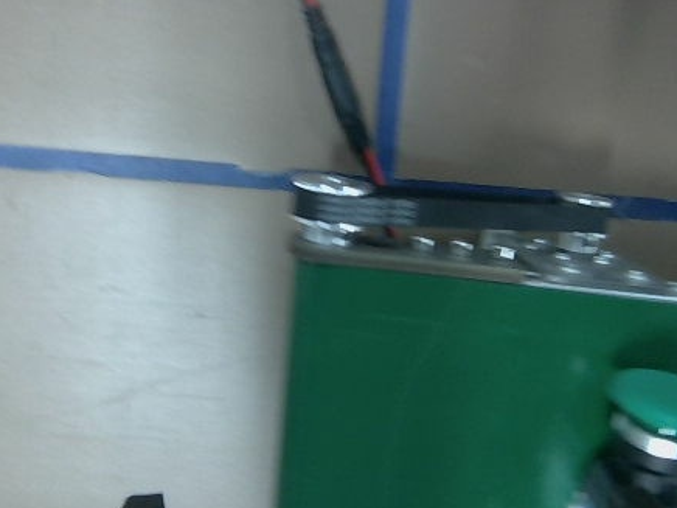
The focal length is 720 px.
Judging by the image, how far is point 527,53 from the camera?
0.991ft

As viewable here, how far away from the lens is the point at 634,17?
30.0cm

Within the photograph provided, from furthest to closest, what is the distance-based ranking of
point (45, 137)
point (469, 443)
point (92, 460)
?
point (92, 460) → point (45, 137) → point (469, 443)

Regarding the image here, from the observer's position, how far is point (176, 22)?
293mm

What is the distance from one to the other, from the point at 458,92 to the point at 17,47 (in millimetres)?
184

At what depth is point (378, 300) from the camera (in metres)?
0.25

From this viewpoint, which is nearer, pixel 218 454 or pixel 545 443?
pixel 545 443

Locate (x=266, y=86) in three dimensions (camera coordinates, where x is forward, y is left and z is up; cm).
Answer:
(30.1, 3.0, 7.0)

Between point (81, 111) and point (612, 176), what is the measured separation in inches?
9.05

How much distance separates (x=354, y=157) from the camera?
1.016 ft

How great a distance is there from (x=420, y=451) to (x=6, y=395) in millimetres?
196

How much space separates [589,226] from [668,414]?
73 millimetres

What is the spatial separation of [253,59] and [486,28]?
97mm

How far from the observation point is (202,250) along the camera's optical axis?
318 mm

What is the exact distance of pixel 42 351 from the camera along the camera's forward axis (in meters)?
0.33

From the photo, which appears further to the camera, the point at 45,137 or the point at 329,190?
the point at 45,137

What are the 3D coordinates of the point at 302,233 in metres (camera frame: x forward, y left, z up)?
(0.254, 0.013, 0.007)

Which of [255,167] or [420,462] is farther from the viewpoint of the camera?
[255,167]

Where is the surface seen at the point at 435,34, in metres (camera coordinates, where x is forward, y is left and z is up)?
(0.298, -0.040, 0.091)

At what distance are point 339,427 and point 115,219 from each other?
13.5 centimetres

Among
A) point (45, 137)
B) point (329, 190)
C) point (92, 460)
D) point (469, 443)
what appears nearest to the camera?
point (329, 190)

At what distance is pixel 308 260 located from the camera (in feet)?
0.81

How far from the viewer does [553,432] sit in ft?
0.88
